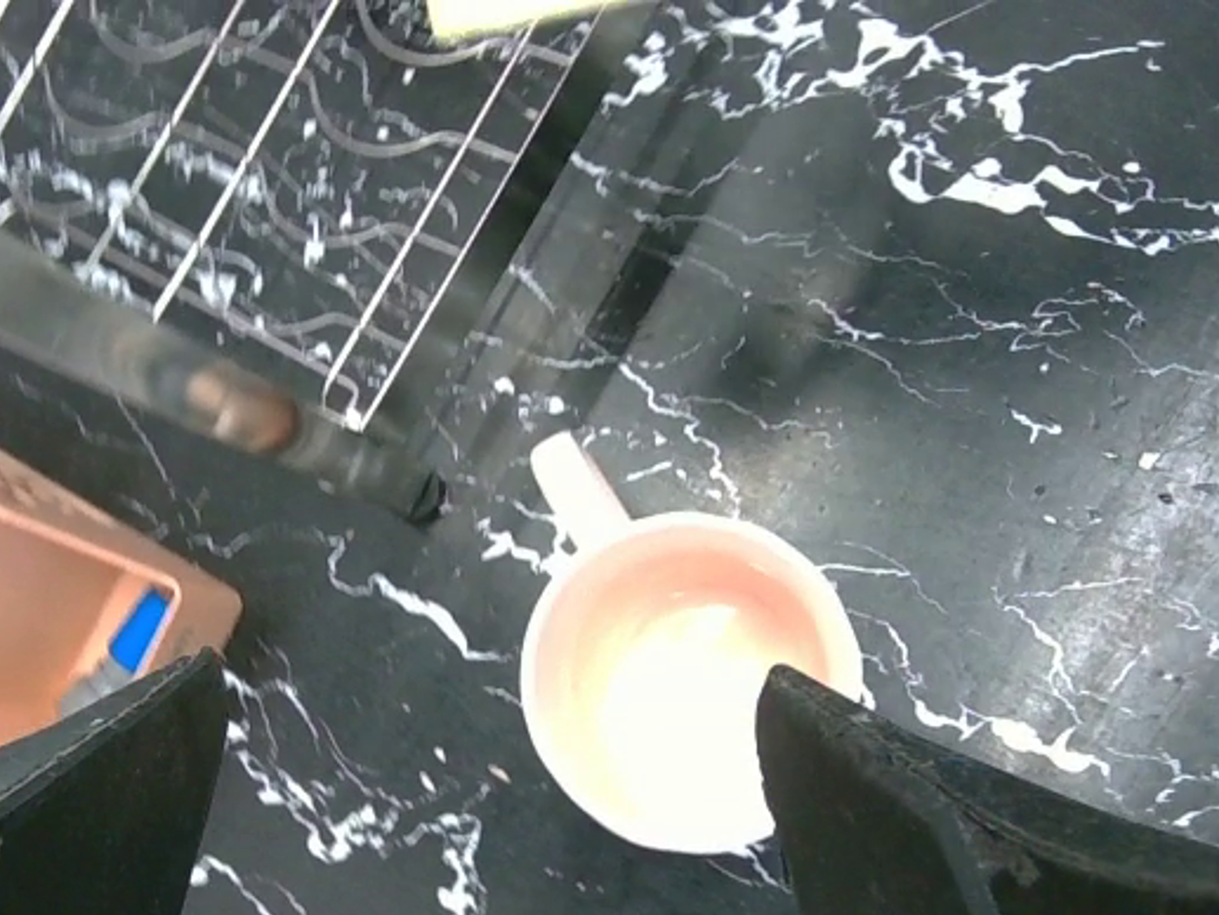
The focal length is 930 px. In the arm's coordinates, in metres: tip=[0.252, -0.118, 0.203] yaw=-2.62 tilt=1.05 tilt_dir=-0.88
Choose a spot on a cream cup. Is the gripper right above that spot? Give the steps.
Cream cup: at (659, 630)
Going straight down, the gripper lands at: (645, 702)
Offset right in the picture ≈ 0.006 m
Offset up in the picture ≈ 0.024 m
Picture right, in the arm's axes = (cos(yaw), sin(yaw)) = (cos(-2.62), sin(-2.62)) = (-0.867, -0.498)
Picture up, in the arm's axes = (-sin(yaw), cos(yaw)) = (0.498, -0.867)
Move = offset right × picture right + offset up × picture up = 0.006 × (-0.867, -0.498) + 0.024 × (0.498, -0.867) = (0.007, -0.024) m
New position = tip + move = (0.252, -0.118) + (0.007, -0.024) = (0.259, -0.142) m
Distance to move = √(0.007² + (-0.024)²) = 0.025 m
Lined up (within 0.02 m)? 0.025 ≥ 0.02, so no
